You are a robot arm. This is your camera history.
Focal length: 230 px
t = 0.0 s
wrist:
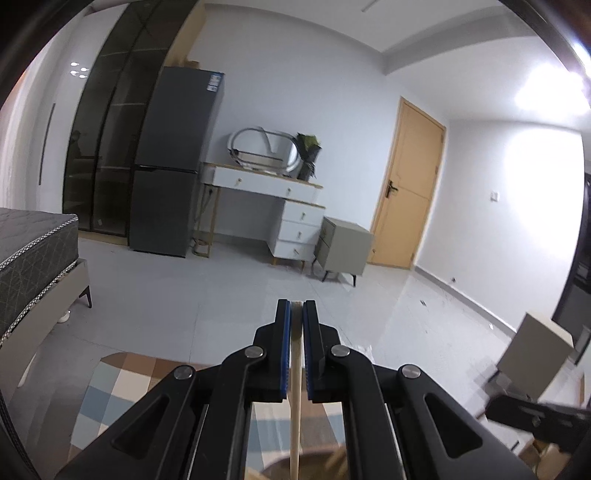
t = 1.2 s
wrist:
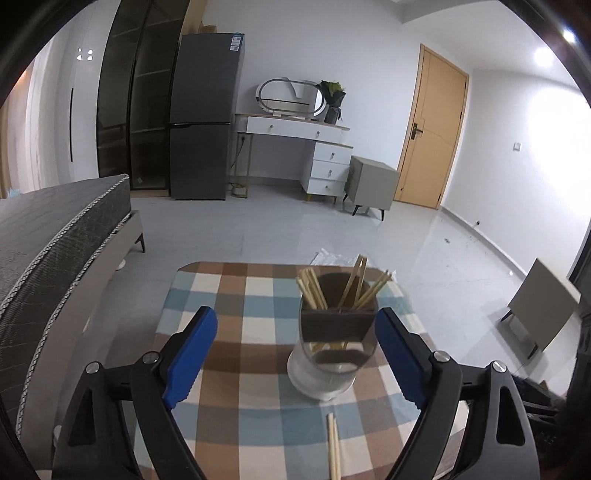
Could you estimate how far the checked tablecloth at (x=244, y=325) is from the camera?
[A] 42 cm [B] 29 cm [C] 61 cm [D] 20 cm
A
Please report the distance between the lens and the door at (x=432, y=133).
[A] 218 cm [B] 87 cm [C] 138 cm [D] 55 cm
A
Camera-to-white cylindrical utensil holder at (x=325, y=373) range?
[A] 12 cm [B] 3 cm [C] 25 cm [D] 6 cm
C
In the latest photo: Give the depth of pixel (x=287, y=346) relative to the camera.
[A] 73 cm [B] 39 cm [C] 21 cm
B
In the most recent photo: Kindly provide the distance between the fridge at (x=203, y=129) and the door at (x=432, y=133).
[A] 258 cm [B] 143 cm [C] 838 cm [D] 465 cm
A
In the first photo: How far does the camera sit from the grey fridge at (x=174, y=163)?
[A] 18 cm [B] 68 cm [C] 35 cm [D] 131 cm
D
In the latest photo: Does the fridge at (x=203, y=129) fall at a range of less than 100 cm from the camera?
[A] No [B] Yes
A
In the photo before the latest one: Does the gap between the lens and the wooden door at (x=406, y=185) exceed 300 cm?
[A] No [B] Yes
A
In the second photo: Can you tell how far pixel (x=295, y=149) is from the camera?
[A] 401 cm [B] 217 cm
B
